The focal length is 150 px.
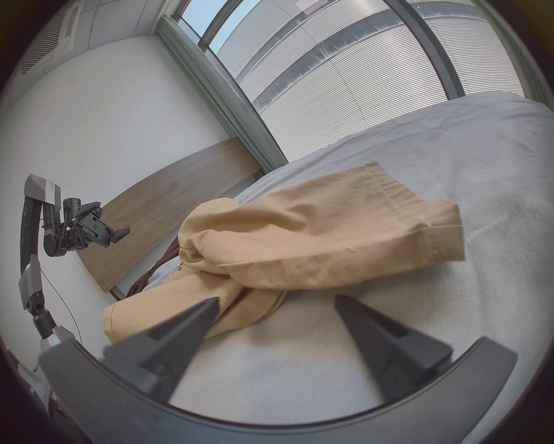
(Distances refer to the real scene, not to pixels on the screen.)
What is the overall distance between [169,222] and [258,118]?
3.590 ft

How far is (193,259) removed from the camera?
0.166 meters

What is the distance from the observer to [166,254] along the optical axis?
0.452 m

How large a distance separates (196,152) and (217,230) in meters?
1.114

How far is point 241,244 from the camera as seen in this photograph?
0.417ft

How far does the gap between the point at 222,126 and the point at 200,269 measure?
4.899 ft

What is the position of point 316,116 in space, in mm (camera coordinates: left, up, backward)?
(-288, 773, -923)

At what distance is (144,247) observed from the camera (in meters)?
0.674

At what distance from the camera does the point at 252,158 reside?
4.289 feet

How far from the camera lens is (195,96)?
104.2cm

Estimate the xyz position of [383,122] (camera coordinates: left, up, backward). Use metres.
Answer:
(-0.552, 0.514, -0.577)

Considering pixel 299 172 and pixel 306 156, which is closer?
pixel 299 172

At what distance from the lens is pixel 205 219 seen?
0.632 feet

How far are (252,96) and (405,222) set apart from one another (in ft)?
4.960

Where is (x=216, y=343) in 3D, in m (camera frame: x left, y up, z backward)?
(0.050, -0.101, -0.099)

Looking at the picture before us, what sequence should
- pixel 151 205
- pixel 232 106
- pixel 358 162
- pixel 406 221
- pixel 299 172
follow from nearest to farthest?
pixel 406 221 → pixel 358 162 → pixel 299 172 → pixel 151 205 → pixel 232 106

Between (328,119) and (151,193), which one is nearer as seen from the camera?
(151,193)

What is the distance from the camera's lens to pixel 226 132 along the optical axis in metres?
1.239

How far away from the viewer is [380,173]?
0.558ft

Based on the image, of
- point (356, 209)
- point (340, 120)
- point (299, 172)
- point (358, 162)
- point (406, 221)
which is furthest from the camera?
point (340, 120)

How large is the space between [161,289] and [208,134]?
1379 mm

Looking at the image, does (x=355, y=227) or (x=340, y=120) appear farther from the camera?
(x=340, y=120)

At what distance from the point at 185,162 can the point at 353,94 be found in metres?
1.231
